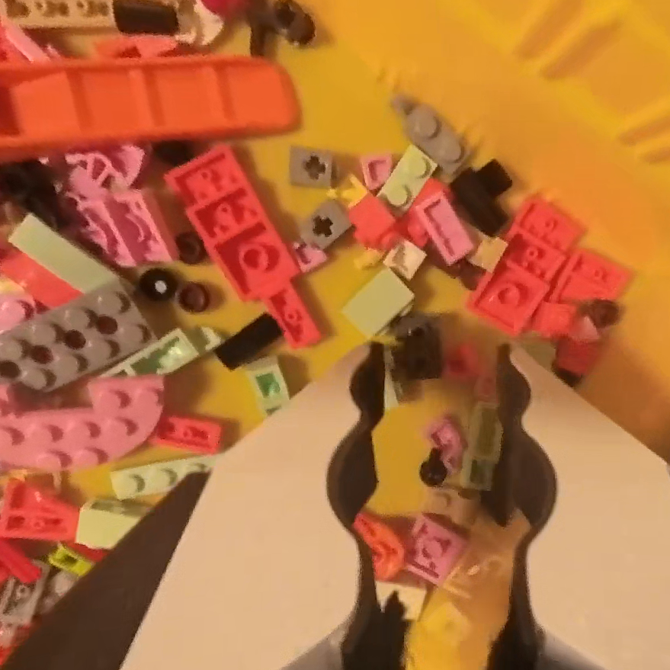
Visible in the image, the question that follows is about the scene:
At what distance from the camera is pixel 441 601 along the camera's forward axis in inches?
6.55

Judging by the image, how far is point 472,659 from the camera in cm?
14.8

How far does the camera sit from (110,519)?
163mm

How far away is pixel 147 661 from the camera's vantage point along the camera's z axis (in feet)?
0.224

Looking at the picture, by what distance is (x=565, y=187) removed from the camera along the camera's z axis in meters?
0.139

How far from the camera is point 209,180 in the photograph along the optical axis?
151mm

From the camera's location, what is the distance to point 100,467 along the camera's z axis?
16.7 cm

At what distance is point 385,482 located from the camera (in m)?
0.167

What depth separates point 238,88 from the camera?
0.489 ft
